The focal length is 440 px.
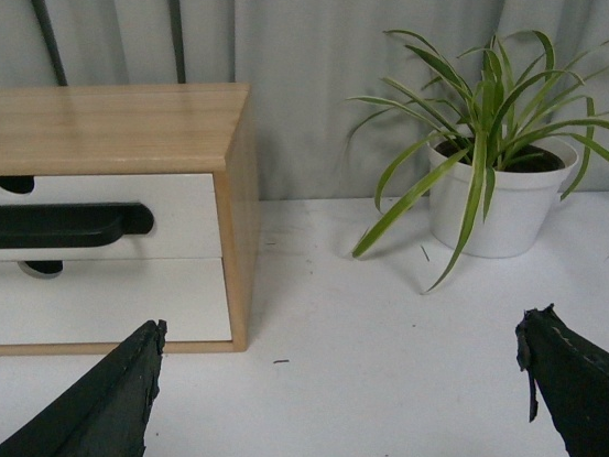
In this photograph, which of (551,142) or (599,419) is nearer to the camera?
(599,419)

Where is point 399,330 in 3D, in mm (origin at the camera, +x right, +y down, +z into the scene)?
(99, 107, 462)

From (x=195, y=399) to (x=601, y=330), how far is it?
41.5cm

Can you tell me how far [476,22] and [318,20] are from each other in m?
0.208

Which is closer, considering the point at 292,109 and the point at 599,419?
the point at 599,419

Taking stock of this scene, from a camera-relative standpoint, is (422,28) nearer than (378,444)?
No

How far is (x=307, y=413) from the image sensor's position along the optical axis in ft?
1.236

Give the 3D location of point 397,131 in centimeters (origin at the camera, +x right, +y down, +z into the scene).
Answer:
(13.5, -14.2, 64.8)

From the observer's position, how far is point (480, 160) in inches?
18.73

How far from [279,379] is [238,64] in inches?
15.77

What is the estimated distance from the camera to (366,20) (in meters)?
0.562

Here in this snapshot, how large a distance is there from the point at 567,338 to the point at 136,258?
0.340 metres

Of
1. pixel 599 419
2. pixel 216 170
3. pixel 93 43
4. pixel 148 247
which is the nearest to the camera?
pixel 599 419

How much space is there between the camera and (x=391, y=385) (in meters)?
0.402

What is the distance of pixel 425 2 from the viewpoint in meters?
0.555

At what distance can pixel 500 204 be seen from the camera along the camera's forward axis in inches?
20.35

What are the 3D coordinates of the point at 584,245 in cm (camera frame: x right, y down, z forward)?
(37.7, 2.2, 60.0)

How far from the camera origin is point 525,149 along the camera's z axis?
57.7 centimetres

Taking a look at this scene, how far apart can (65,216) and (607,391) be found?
0.348 meters

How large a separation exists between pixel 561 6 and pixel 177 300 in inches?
22.15

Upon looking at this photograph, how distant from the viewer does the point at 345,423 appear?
0.369 meters

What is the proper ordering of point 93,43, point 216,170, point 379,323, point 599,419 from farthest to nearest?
point 93,43 > point 379,323 > point 216,170 > point 599,419

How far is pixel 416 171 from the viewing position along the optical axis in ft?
2.243
